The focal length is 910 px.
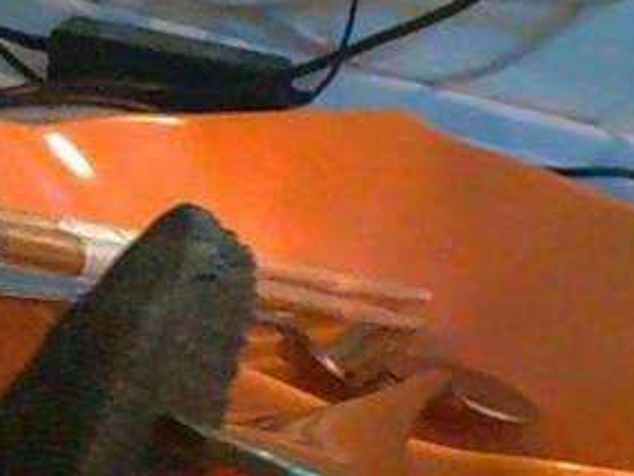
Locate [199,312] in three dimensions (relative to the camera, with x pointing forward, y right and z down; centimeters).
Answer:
(8.7, -1.1, 0.7)

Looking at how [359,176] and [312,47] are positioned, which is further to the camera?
[312,47]

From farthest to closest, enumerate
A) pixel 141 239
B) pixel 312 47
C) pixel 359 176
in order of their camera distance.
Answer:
pixel 312 47
pixel 359 176
pixel 141 239

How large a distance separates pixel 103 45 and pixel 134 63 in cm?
1.9

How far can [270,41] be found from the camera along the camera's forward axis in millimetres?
524

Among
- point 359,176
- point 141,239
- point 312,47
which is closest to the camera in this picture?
point 141,239

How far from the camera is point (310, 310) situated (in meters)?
0.223

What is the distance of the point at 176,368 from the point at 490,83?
0.477 m

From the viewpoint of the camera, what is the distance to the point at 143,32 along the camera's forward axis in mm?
512

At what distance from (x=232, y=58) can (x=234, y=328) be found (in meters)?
0.416

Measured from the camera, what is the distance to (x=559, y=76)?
521mm

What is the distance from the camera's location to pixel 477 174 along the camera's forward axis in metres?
0.288

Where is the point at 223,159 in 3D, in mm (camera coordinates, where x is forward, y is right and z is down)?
(267, -27, -23)

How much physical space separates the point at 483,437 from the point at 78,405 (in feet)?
0.584

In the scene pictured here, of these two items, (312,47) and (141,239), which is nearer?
(141,239)

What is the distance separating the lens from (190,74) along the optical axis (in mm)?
488

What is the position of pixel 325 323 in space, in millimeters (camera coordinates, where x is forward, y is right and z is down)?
(230, 2, 22)

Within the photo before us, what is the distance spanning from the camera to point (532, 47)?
0.516 metres

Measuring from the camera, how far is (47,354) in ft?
0.244

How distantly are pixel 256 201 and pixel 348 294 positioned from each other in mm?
47

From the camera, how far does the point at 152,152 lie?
0.811ft

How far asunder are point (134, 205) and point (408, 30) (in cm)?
26.3
